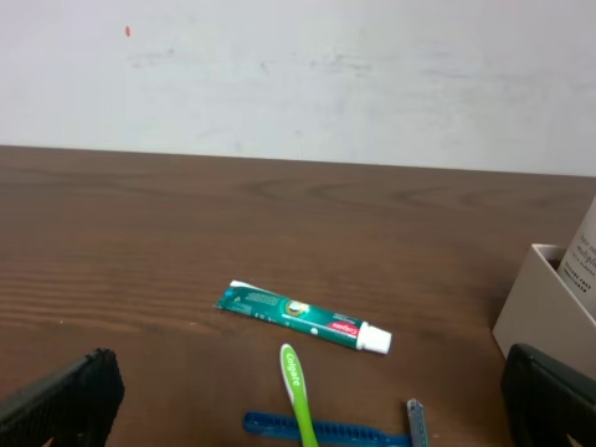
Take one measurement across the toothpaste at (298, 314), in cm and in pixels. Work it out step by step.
True span ≈ 14.0 cm
Edge pixels: (224, 293), (389, 342)
Span in pixels = √((389 − 224)² + (342 − 293)²) = 172 px
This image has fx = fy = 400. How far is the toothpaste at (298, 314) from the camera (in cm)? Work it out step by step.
Depth = focal length × true span / span in pixels = 400 × 14.0 / 172 = 32.6 cm
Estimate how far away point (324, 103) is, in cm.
57.2
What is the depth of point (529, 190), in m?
0.588
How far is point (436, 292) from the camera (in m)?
0.380
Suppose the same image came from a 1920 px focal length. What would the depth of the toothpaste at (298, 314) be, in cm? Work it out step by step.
Depth = focal length × true span / span in pixels = 1920 × 14.0 / 172 = 156.3 cm
